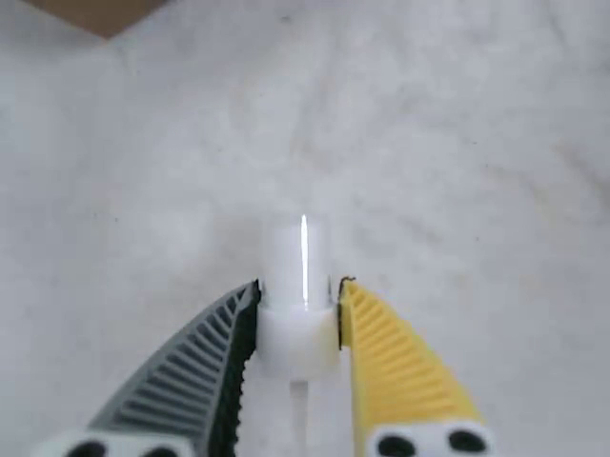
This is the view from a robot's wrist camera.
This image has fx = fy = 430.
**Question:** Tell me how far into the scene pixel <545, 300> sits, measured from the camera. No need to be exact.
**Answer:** The depth is 141 millimeters.

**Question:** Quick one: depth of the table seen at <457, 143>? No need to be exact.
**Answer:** 141 millimeters, roughly.

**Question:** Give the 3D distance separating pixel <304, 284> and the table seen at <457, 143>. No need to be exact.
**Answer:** Approximately 70 millimeters.

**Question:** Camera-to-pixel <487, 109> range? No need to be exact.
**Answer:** The depth is 138 millimeters.

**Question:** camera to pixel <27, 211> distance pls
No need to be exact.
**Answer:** About 172 millimeters from the camera.

